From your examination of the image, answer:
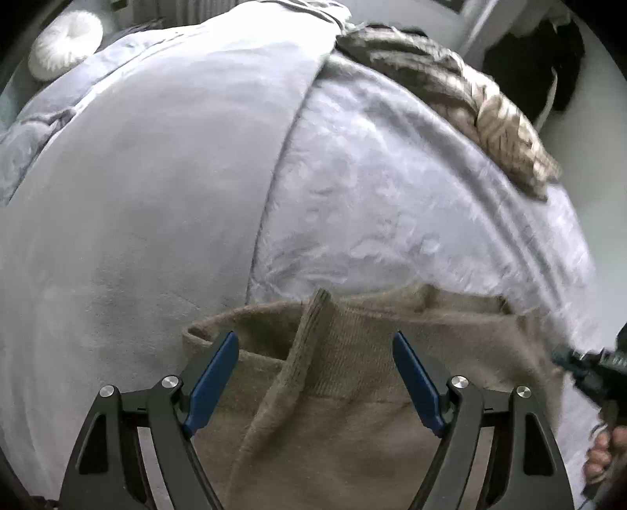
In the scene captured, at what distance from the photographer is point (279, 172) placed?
25.5 cm

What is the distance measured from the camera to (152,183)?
0.675 feet

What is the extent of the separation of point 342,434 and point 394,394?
0.05 m

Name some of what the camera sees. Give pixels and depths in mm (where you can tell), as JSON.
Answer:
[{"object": "tan garment", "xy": [345, 392], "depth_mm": 166}, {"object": "chunky knit throw", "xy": [490, 114], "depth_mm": 303}, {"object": "round white cushion", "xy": [65, 43]}]

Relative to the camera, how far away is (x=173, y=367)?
0.16 meters

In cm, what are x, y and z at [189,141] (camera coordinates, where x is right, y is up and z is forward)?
(-14.6, 14.8, 23.3)

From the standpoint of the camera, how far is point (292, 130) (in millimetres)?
287

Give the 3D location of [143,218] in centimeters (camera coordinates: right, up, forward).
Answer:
(-16.8, 4.7, 19.2)

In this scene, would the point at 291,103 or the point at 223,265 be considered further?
the point at 291,103

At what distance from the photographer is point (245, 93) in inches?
11.21

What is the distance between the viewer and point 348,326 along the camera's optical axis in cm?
17.8

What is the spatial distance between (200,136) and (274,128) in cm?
9.4

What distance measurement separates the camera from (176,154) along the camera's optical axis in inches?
8.77

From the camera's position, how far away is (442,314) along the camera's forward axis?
0.20 m

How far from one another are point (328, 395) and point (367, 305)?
0.258ft

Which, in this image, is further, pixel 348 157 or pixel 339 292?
pixel 348 157

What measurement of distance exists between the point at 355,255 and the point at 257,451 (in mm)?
204

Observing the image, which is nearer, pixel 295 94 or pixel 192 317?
pixel 192 317
